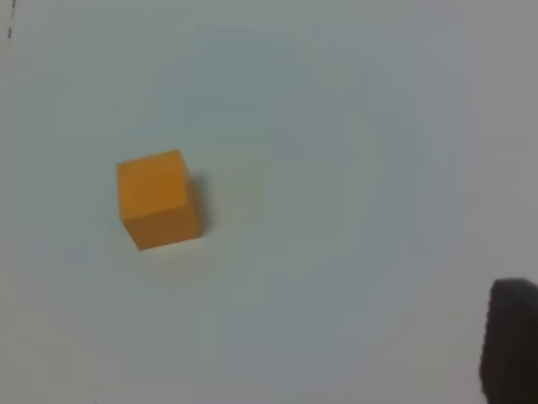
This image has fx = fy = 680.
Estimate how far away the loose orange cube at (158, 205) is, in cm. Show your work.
Real size ~ 5.3 cm
Edge pixels: (147, 157), (167, 244)
Size in the image = sqrt((167 - 147)**2 + (244 - 157)**2) = 89 px
Depth = focal length * real size / size in the image = 680 * 5.3 / 89 = 40.5 cm
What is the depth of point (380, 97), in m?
0.45
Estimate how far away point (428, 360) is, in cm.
33.7
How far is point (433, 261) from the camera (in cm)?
36.9
